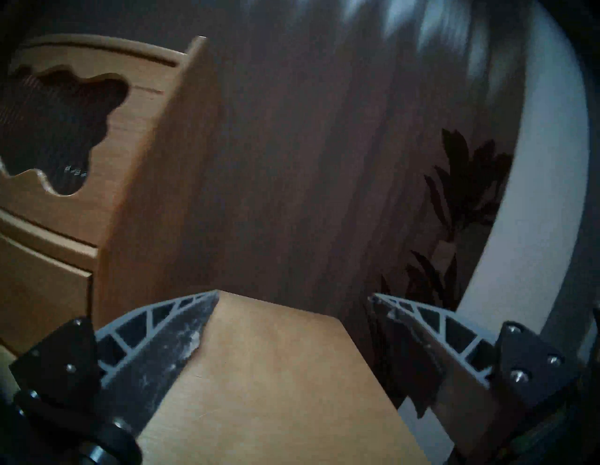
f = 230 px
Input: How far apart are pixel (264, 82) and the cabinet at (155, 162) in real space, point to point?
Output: 98.5 centimeters
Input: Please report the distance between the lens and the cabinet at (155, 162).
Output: 20.0 centimeters
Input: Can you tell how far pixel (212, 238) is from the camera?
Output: 103.3 centimeters
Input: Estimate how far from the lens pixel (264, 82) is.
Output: 97.6 centimeters
